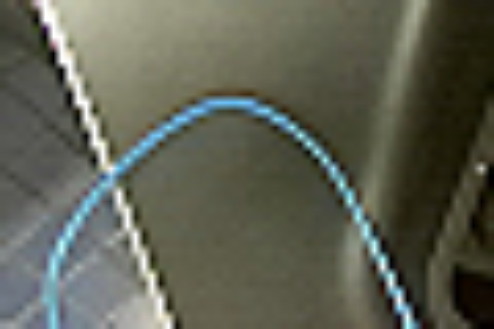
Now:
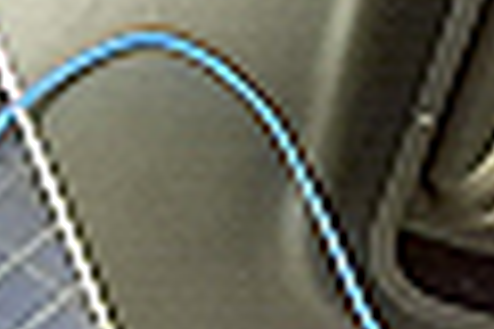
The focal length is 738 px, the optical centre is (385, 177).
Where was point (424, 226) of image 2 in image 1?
[466, 260]
